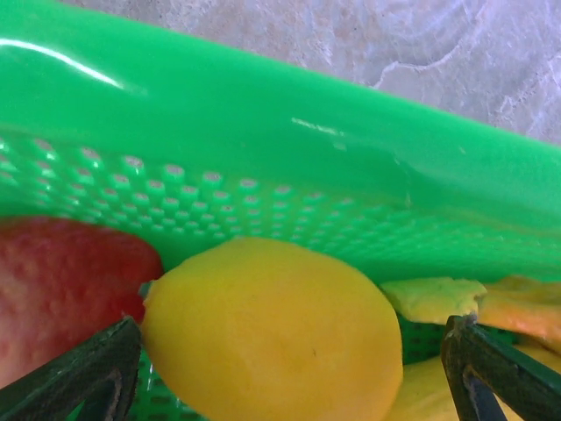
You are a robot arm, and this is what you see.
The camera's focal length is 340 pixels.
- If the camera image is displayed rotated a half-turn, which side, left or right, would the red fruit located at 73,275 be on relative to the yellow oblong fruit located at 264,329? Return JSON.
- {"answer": "right"}
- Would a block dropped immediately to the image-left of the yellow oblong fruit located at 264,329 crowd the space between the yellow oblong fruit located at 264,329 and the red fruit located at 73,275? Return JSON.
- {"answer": "yes"}
